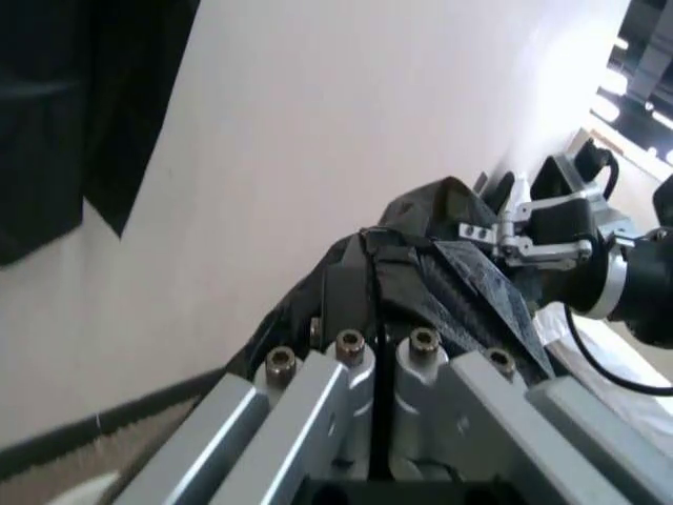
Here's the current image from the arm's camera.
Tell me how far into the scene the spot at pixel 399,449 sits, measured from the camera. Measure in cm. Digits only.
9.7

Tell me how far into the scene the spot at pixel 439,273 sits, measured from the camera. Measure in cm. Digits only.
13.1

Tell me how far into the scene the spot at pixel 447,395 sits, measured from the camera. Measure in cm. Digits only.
8.1

